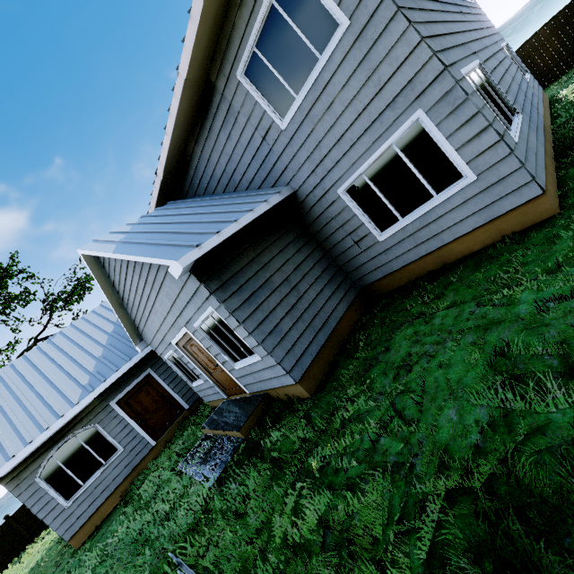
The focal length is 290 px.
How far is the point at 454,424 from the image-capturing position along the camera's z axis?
8.88ft

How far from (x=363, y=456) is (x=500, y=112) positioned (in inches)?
232

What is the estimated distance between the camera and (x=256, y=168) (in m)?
6.71

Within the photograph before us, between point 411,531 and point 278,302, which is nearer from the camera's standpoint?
point 411,531

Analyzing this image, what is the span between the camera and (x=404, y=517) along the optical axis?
2486 mm

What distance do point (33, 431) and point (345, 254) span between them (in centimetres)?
1093

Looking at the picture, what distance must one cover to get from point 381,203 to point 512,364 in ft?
12.1

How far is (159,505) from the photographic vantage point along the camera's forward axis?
640cm

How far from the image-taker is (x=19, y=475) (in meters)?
8.64

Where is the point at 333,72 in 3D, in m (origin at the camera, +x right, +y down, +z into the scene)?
(0.76, -3.52, 4.71)

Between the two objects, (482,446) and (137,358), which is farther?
(137,358)

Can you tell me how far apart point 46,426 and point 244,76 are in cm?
1134

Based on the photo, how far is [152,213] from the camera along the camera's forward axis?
787cm

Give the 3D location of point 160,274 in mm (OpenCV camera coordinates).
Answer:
(-2596, -248, 5871)

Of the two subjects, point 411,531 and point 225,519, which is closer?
point 411,531

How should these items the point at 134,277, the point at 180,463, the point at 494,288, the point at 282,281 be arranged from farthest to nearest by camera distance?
1. the point at 180,463
2. the point at 134,277
3. the point at 282,281
4. the point at 494,288

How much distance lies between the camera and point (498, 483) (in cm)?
216

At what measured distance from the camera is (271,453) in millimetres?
4957

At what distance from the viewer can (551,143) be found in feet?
21.0

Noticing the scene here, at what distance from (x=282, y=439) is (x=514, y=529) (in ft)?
11.9

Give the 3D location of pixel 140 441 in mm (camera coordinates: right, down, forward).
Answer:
(-5321, 5614, 10414)

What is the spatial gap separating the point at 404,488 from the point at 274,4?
22.5 feet

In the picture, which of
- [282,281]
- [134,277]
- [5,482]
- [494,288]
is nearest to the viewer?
[494,288]
